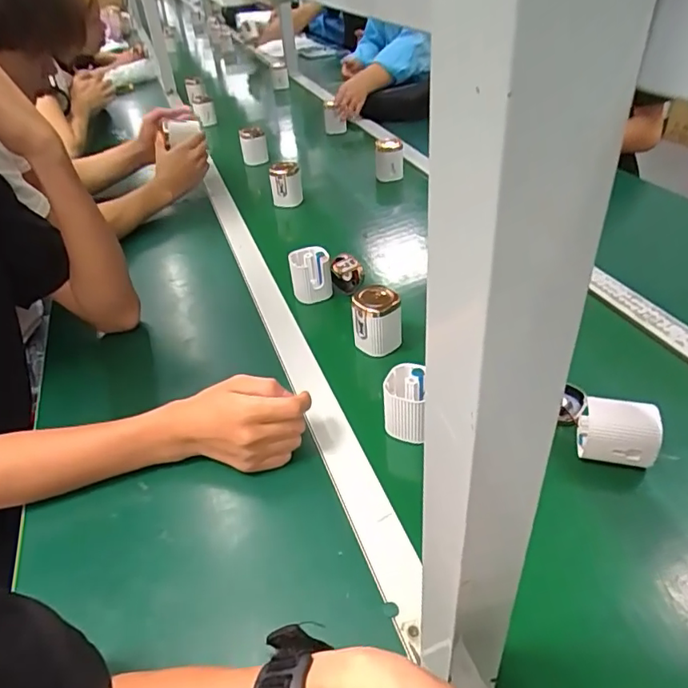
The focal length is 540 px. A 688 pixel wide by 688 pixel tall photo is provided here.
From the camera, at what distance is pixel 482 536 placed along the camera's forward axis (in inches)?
9.43

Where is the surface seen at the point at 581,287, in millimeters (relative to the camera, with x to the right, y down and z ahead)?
(73, -17, 167)

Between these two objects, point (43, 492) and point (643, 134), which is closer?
point (43, 492)

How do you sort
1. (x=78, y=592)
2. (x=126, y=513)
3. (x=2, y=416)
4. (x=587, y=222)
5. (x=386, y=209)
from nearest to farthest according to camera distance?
1. (x=587, y=222)
2. (x=78, y=592)
3. (x=126, y=513)
4. (x=2, y=416)
5. (x=386, y=209)

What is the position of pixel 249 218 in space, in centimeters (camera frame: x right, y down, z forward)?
(-20.5, -27.2, 117.3)

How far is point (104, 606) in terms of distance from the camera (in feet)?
1.50

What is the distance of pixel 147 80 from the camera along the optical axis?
240.8 cm

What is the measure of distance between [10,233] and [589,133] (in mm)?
778

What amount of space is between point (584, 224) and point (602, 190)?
0.01 metres

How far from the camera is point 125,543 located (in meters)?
0.51

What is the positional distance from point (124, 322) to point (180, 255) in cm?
23.5

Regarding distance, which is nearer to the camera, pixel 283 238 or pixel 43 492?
pixel 43 492

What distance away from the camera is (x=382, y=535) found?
1.606 ft

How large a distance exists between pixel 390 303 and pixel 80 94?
155.8 cm

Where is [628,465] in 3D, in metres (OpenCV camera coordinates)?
(0.273, 0.116, 0.522)

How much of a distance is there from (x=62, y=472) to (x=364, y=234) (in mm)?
789

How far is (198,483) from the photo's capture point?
0.56 m

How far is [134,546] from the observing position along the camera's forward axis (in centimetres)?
50.7

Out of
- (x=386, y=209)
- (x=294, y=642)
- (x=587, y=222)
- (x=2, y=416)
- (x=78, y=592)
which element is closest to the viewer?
(x=587, y=222)

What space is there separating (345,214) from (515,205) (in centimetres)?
103.8

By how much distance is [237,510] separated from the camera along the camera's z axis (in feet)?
1.75

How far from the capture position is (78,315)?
0.78 metres
